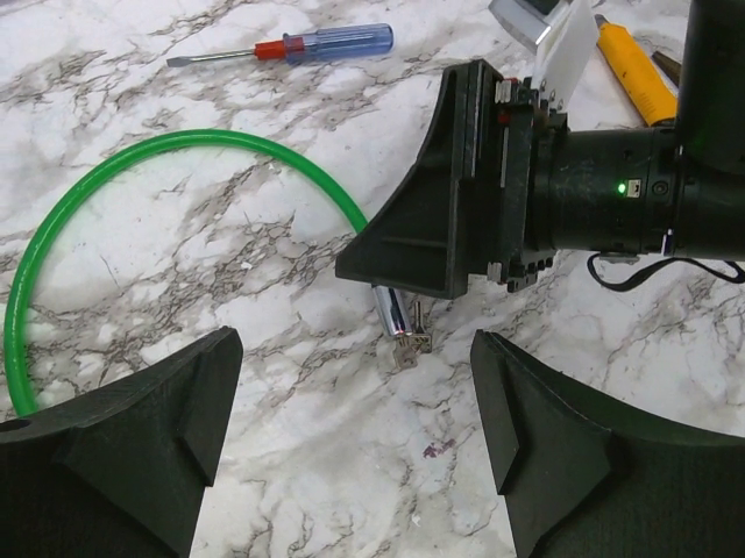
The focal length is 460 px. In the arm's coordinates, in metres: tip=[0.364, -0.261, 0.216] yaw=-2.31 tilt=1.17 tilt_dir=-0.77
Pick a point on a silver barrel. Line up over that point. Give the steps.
Silver barrel: pixel (391, 314)
Spot straight below the gripper: (345, 387)
Offset right in the picture ≈ 0.032 m
Offset up in the picture ≈ 0.051 m
Picture right, in the arm's axes = (cos(yaw), sin(yaw)) = (cos(-2.31), sin(-2.31)) = (-0.674, -0.739)
Picture up, in the arm's axes = (-sin(yaw), cos(yaw)) = (0.739, -0.674)
Move = offset right × picture right + offset up × picture up = 0.032 × (-0.674, -0.739) + 0.051 × (0.739, -0.674) = (0.016, -0.058) m
Goal = tip + move = (0.364, -0.261) + (0.016, -0.058) = (0.380, -0.319) m
Distance to move = √(0.016² + (-0.058)²) = 0.060 m
Lined up to begin with (within 0.02 m)? 0.060 ≥ 0.02, so no
